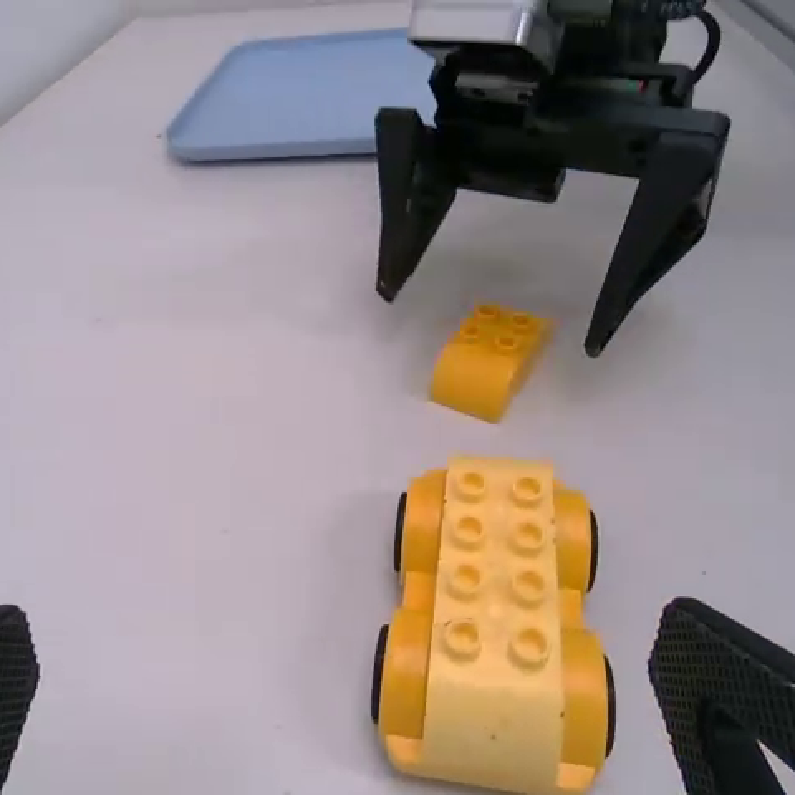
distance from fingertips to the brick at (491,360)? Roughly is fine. About 19 centimeters
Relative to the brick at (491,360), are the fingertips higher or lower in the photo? Lower
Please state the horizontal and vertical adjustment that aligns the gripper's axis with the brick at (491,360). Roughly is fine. Right 6 centimeters / down 3 centimeters
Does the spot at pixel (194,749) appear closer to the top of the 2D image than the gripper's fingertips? No
